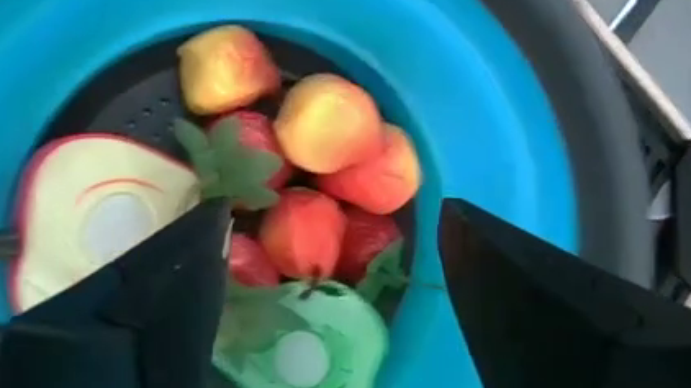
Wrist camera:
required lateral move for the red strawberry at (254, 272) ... left
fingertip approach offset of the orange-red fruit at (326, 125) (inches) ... 2.0
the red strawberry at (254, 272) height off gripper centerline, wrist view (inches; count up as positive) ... -1.8
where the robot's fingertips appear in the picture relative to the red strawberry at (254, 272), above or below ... above
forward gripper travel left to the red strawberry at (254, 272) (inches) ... 1.7
